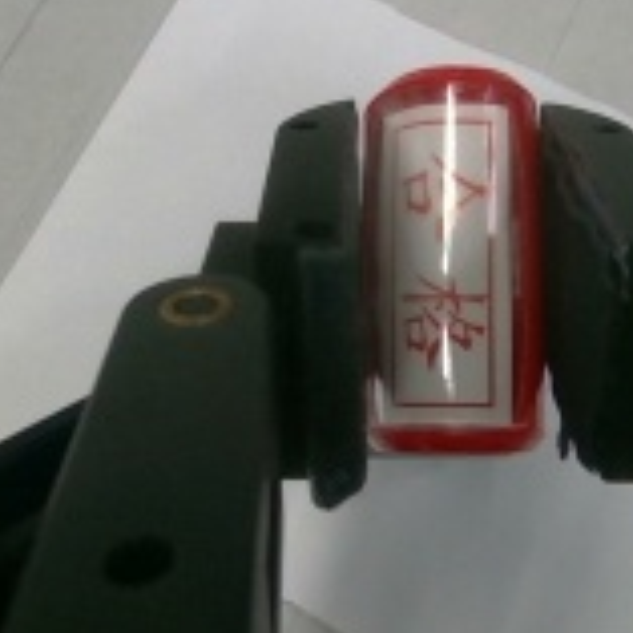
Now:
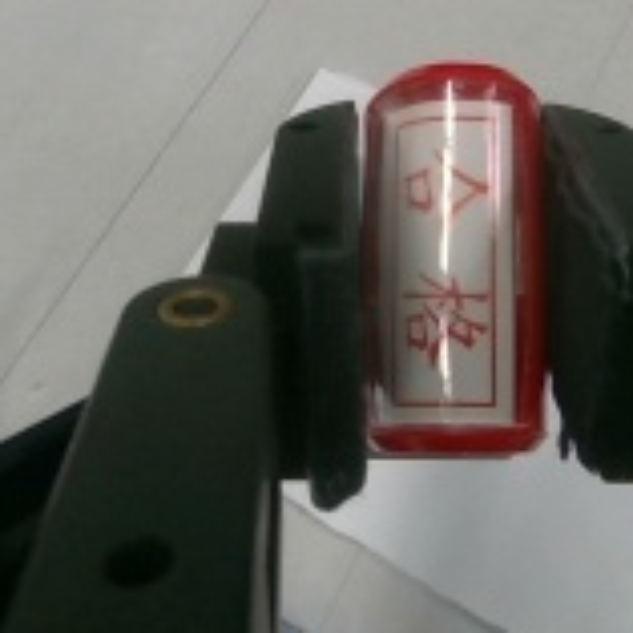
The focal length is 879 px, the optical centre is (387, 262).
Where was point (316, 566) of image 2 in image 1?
hidden
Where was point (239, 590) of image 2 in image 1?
on the gripper
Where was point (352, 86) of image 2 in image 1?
out of view
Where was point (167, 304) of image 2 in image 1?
on the gripper
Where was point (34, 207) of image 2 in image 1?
out of view
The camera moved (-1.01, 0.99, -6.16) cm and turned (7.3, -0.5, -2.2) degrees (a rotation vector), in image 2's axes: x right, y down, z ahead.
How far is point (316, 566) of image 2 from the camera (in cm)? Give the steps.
Same point in image 1: hidden, so can't triangulate
Depth ≈ 19.4 cm
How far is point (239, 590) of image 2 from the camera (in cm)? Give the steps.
Same point in image 1: it moves with the camera, so can't triangulate
Depth ≈ 5.2 cm
